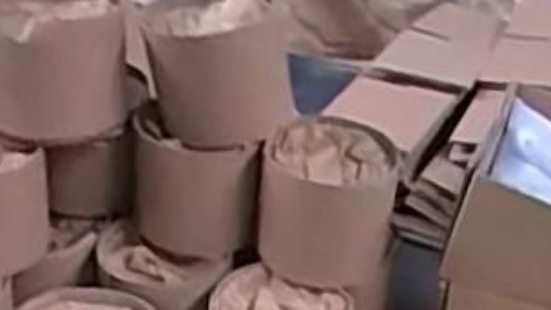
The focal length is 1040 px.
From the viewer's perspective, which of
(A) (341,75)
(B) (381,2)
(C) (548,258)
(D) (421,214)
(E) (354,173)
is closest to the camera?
(C) (548,258)

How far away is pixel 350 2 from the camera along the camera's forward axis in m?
1.62

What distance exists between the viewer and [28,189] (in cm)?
72.1

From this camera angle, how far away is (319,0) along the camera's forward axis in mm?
1668

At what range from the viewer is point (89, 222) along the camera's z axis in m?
0.77

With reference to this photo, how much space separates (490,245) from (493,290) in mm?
31

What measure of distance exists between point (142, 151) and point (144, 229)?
7.3 centimetres

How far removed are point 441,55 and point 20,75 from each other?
0.51 m

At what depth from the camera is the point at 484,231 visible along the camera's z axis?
65.4cm

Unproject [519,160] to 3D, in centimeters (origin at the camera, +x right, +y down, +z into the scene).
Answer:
(16.6, 0.4, 70.1)

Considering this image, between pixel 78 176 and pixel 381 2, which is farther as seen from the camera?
pixel 381 2

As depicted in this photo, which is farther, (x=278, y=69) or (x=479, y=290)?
(x=278, y=69)

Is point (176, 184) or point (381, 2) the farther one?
point (381, 2)

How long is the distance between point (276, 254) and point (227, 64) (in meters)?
0.14

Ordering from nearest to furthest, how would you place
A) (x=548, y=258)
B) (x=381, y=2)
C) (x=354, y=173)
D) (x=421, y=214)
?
1. (x=548, y=258)
2. (x=354, y=173)
3. (x=421, y=214)
4. (x=381, y=2)

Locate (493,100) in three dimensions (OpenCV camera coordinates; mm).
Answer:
(196, -49, 927)

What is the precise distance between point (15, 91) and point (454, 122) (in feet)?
1.39

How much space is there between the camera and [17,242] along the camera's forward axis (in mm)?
718

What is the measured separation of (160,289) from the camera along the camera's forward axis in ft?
2.32

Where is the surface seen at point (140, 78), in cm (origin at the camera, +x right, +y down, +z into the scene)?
(-10.0, -5.7, 78.6)

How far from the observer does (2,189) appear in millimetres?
709

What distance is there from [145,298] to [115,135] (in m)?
0.11

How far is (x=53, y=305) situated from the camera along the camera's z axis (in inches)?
27.15
